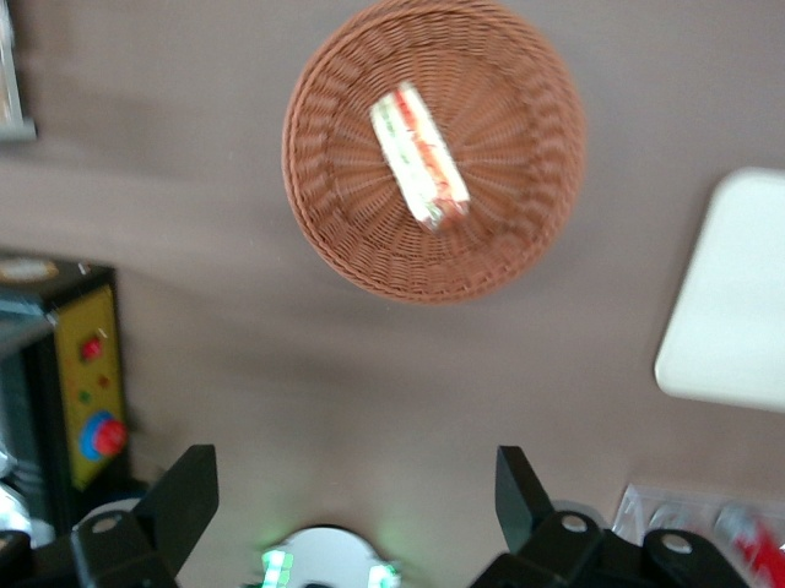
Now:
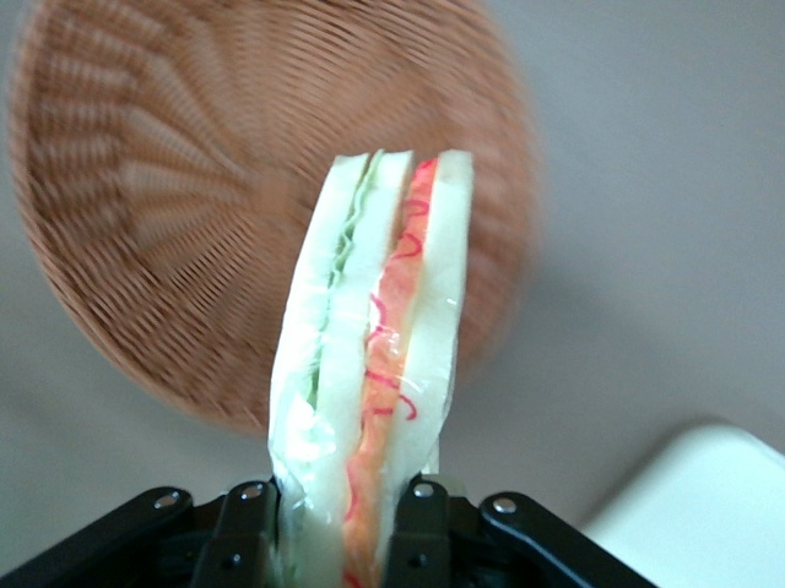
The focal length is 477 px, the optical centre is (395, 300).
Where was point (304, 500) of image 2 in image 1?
moved
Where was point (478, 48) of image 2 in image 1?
[516, 32]
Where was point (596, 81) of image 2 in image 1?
[575, 19]
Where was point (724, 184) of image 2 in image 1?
[669, 39]
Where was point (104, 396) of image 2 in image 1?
[358, 336]
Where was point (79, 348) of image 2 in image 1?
[333, 313]
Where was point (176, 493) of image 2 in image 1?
on the gripper
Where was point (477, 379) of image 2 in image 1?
[577, 217]
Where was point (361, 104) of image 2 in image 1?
[455, 90]
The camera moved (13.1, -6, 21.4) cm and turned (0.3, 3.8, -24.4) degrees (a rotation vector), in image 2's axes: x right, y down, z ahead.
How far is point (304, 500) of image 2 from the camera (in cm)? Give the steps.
Match in image 1: it moved, so can't triangulate
Estimated depth ~ 11.2 cm
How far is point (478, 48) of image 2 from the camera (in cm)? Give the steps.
Match in image 1: (516, 32)
Lens distortion: small
Corrected for the turn = (516, 32) rotated by (-0.3, -3.8, 24.4) degrees = (580, 106)
Disparity in x = 580 - 478 = 102 px
Pixels from centre = 580 - 395 = 185 px
Depth = (focal length * move right - pixels from centre * move ahead) / disparity = (477 * 13.1 - 185 * 21.4) / 102 = (6248.7 - 3959) / 102 = 2289.7 / 102 = 22.4 cm
